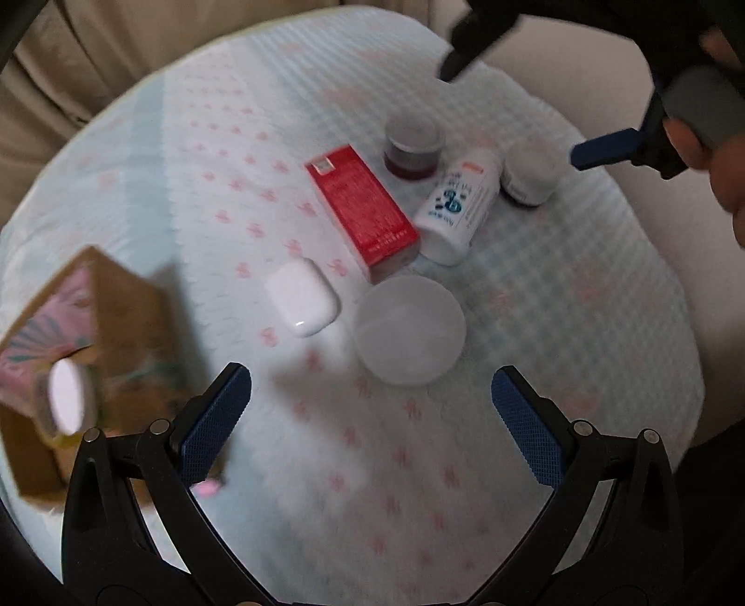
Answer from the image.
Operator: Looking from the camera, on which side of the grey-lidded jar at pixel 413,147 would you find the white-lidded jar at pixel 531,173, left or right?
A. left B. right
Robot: B
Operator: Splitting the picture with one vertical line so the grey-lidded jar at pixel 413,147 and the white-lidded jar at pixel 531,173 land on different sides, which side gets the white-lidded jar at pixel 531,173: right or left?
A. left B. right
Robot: B
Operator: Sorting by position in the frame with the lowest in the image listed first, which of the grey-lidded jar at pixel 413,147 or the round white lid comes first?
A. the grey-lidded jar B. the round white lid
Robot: B
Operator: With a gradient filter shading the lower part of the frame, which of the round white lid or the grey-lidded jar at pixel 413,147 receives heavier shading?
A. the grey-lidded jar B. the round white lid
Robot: B
